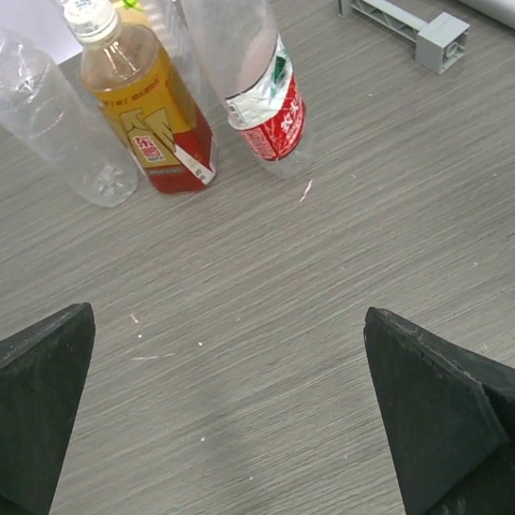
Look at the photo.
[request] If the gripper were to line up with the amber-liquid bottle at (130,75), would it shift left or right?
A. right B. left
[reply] B. left
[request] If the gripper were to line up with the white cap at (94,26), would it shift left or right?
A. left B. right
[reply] A. left
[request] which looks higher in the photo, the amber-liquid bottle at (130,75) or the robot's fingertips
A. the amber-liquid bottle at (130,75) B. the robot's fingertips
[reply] A. the amber-liquid bottle at (130,75)
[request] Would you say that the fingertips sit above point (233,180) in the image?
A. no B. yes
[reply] A. no
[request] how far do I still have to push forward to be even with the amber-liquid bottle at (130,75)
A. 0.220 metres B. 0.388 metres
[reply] A. 0.220 metres
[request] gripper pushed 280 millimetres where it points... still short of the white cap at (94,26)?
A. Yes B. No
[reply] B. No
